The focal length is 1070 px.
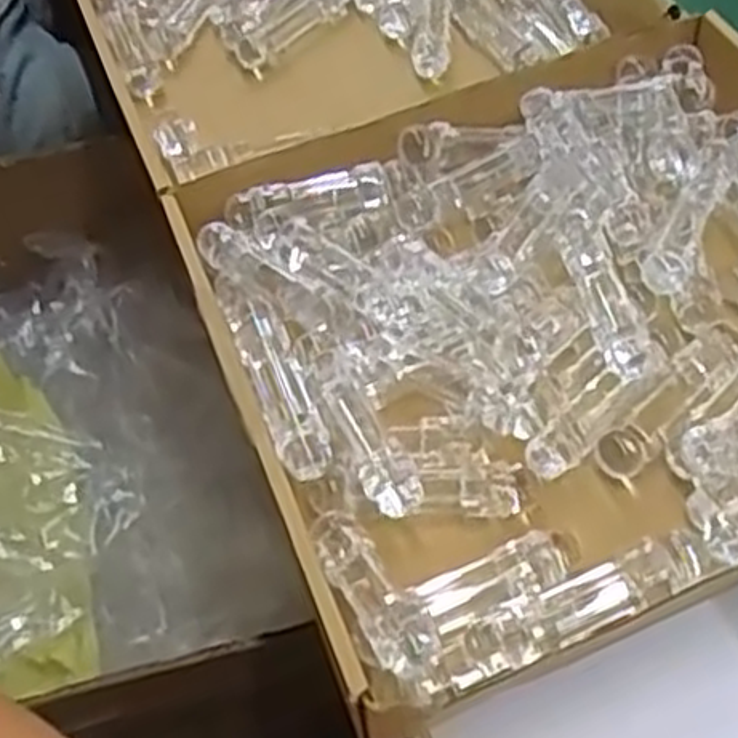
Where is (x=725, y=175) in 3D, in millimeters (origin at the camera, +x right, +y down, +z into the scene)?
(180, -98, 528)

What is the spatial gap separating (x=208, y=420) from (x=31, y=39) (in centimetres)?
39.1

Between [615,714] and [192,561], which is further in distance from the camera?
[192,561]

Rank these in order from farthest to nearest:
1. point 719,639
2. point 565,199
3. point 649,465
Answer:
point 565,199 > point 649,465 > point 719,639

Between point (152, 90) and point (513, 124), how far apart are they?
0.754 ft

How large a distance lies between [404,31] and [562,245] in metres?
0.21

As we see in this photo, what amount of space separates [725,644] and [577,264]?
181 mm

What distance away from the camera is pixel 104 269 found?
0.87 meters

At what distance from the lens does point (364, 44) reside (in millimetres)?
667

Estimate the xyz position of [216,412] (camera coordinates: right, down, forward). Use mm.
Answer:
(-108, 29, 774)

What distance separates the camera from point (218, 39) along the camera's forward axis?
671 millimetres

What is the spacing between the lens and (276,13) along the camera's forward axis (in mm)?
673

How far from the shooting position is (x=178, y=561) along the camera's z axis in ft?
2.44

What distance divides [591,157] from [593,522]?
0.19m

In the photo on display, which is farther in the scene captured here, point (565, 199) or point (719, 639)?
point (565, 199)

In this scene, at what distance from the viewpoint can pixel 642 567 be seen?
16.04 inches

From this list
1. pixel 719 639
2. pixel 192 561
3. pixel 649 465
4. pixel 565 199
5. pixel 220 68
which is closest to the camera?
pixel 719 639

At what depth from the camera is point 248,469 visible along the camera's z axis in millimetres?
757

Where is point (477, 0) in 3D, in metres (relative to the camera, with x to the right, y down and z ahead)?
(0.069, -0.234, 0.657)

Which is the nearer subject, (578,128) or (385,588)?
(385,588)

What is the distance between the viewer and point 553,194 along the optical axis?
0.54 m

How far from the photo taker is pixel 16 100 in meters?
0.85

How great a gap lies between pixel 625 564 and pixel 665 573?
0.051ft
